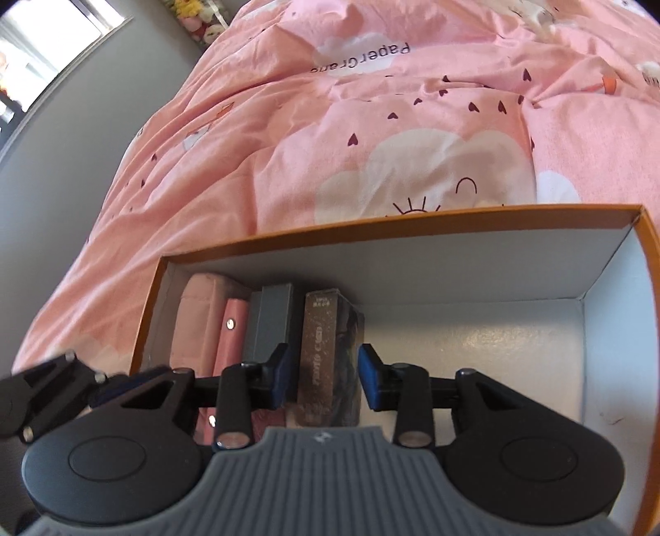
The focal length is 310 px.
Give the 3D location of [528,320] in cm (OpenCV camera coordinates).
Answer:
(14.4, 3.0, 18.5)

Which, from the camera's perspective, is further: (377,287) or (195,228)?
(195,228)

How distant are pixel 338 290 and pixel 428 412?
13.5cm

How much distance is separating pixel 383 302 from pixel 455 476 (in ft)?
0.619

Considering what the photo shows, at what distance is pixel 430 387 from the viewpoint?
82 mm

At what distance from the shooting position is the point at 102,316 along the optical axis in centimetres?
24.0

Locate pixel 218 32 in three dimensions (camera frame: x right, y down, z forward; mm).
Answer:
(-658, -1500, 1361)

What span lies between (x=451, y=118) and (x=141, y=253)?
0.332 metres

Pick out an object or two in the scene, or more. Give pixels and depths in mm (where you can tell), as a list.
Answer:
- pink tube case [233, 334]: 198 mm
- pink fabric pouch [198, 322]: 201 mm
- pink printed duvet [371, 124]: 259 mm
- grey box [274, 318]: 192 mm
- box floor [474, 363]
- brown card box [326, 359]: 185 mm

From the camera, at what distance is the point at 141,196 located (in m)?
0.364

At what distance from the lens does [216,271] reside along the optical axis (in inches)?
8.26

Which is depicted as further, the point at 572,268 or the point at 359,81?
the point at 359,81

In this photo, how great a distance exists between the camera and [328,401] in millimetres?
174

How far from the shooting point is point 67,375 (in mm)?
131

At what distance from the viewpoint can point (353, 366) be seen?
20.6 centimetres

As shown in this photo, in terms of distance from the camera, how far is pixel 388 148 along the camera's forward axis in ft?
0.802

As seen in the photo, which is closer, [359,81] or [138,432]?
[138,432]

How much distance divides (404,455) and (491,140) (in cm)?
26.0
